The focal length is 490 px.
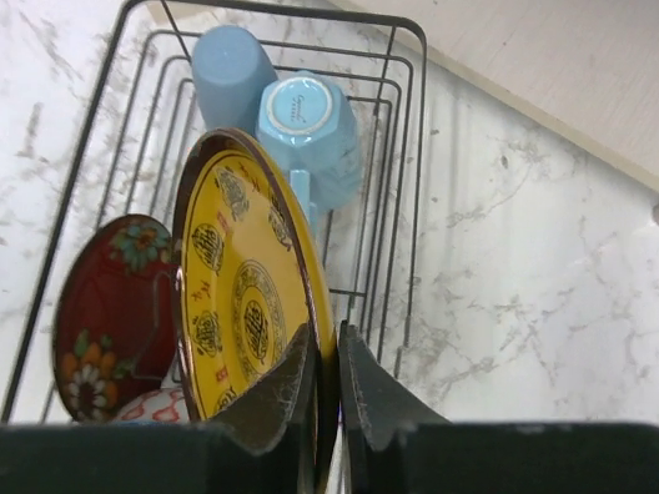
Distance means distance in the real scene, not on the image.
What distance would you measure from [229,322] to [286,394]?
134 mm

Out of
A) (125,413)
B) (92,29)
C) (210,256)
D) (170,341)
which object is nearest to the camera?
(210,256)

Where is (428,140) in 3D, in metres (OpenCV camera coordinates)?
(0.098, -0.105, 0.487)

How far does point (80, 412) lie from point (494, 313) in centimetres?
33.8

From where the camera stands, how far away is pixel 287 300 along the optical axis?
170mm

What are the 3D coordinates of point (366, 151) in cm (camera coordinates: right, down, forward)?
(3.6, -9.4, 48.5)

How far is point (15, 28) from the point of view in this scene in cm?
54.1

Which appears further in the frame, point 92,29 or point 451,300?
point 92,29

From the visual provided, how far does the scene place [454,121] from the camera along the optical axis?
0.492 metres

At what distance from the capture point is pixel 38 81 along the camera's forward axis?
1.710ft

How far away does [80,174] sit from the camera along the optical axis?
48.8 centimetres

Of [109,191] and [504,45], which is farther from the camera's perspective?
[109,191]

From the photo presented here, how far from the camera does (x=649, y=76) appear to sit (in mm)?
427

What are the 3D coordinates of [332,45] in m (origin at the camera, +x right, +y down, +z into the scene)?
(0.003, -0.212, 0.522)

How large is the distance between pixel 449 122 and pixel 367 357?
0.422 m

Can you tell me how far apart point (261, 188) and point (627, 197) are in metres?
0.426

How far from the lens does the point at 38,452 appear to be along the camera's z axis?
3.3 centimetres

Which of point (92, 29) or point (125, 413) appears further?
point (92, 29)

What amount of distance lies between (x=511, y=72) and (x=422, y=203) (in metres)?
0.138

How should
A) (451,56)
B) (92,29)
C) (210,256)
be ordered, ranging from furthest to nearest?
(92,29)
(451,56)
(210,256)

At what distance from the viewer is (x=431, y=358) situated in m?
0.426

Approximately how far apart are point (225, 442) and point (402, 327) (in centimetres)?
41.1

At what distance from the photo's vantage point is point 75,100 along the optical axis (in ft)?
1.682
